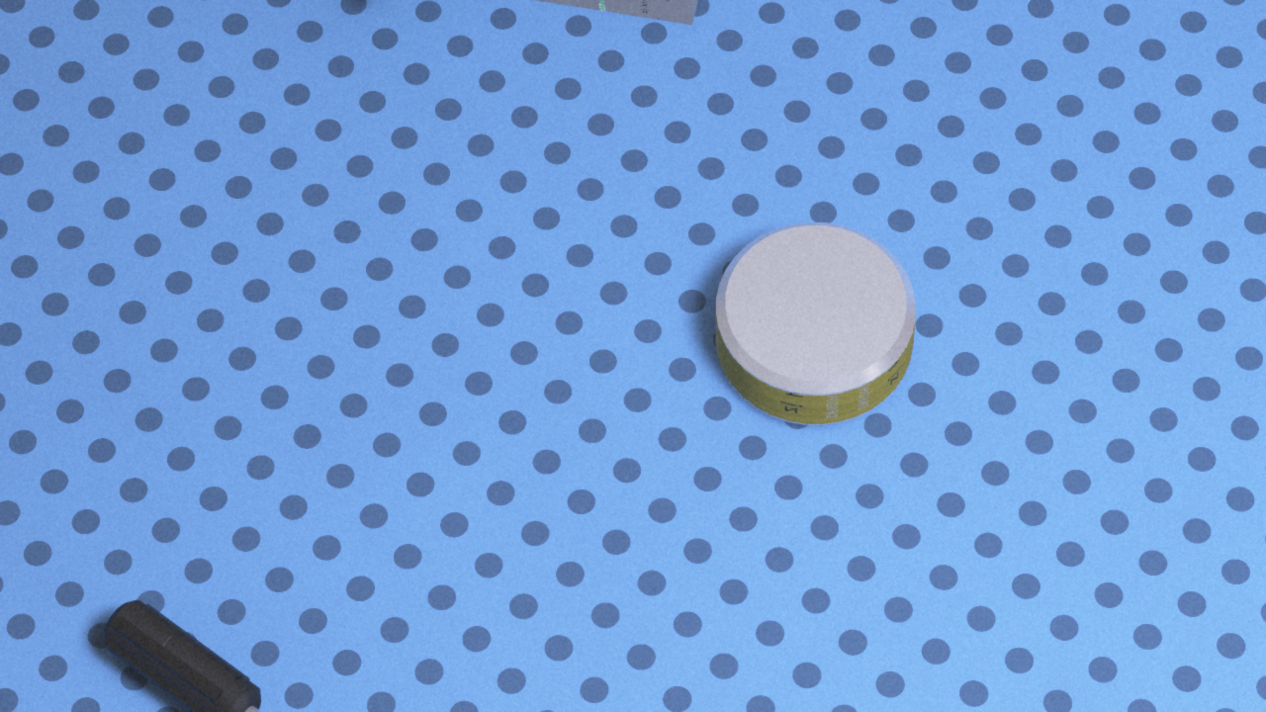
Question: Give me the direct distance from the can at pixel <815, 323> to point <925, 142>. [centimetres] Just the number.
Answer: 13

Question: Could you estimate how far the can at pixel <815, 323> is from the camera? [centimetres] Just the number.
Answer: 169

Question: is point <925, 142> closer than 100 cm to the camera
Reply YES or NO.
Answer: NO

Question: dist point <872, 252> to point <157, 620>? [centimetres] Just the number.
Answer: 34

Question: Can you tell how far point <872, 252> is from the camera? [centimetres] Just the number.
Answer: 171

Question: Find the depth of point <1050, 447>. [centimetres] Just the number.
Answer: 170

